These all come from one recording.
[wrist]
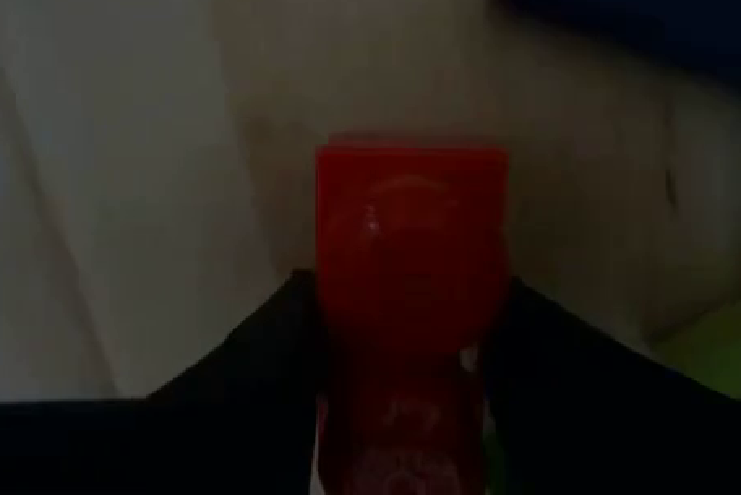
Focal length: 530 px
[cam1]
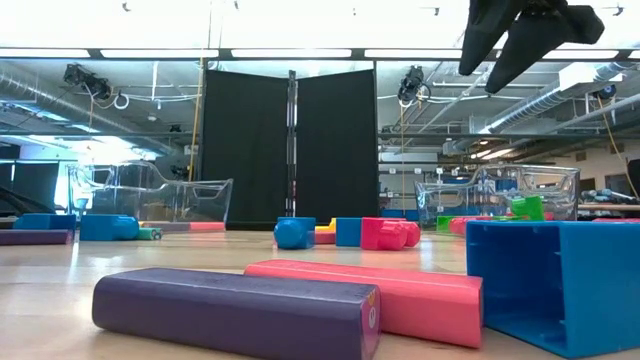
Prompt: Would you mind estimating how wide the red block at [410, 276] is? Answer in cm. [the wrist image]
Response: 2.8 centimeters

